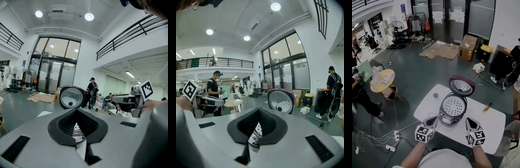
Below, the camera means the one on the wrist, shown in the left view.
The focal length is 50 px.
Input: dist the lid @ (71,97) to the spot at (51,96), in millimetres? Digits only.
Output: 2935
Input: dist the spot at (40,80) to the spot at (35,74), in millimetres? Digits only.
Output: 550
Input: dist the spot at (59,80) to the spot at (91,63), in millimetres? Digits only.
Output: 2499
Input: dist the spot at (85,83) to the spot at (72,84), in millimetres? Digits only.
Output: 879
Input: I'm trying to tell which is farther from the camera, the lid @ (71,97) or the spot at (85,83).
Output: spot at (85,83)
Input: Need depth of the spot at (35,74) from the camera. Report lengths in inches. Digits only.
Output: 86.5
